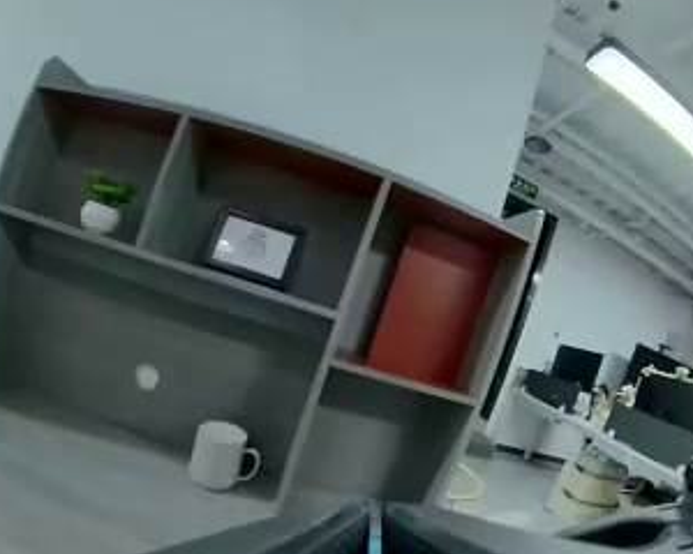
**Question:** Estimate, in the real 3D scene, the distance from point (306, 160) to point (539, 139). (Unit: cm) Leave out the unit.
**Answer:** 235.0

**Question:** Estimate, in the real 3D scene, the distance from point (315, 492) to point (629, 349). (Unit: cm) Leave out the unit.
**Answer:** 458.9

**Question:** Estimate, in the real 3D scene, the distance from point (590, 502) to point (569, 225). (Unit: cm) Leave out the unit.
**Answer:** 287.6

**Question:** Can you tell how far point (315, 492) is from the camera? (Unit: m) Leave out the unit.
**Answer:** 0.582

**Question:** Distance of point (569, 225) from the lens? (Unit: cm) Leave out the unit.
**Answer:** 350.0

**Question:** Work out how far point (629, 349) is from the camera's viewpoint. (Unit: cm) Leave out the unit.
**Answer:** 345.2

